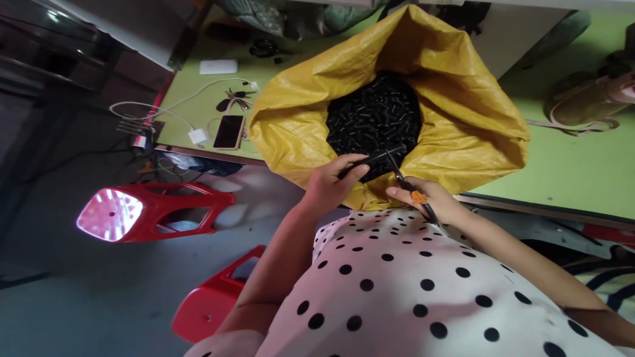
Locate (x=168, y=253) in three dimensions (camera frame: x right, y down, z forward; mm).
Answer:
(-1076, 745, 1789)

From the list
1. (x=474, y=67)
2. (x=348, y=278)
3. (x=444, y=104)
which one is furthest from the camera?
(x=444, y=104)

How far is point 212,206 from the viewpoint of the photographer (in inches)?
66.75

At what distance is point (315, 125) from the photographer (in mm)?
429

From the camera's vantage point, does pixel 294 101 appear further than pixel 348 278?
Yes

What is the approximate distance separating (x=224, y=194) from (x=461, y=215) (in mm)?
1715

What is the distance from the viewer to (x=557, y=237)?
1.033 meters

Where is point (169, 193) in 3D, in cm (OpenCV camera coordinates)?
(-111.1, 15.6, 184.9)

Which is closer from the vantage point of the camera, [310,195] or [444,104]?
[310,195]

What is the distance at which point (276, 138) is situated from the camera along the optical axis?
405 millimetres

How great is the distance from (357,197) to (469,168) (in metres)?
0.263

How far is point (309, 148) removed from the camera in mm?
410

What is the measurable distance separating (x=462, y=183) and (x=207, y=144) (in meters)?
0.807

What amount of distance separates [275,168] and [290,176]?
0.036 m

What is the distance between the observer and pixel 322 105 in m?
0.449

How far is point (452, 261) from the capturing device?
165 mm

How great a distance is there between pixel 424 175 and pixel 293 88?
1.102 ft

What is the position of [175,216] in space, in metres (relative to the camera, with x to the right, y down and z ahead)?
(-1.182, 0.440, 2.041)

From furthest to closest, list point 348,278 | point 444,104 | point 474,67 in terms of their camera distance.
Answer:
point 444,104, point 474,67, point 348,278

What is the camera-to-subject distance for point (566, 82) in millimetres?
408

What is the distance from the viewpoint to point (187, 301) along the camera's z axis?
3.546ft

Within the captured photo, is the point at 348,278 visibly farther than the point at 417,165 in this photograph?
No

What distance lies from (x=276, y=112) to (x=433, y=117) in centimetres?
33.2
